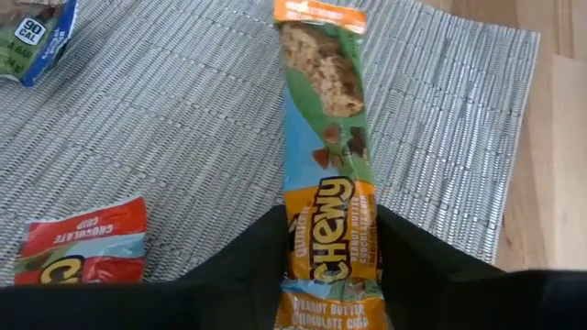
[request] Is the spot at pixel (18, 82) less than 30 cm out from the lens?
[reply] yes
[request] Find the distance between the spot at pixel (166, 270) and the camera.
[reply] 10.2 cm
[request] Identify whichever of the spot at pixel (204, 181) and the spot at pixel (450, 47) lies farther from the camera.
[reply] the spot at pixel (450, 47)
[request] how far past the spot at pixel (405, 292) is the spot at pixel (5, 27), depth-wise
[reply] 4.3 cm
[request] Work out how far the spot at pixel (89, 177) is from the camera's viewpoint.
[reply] 11.2 cm
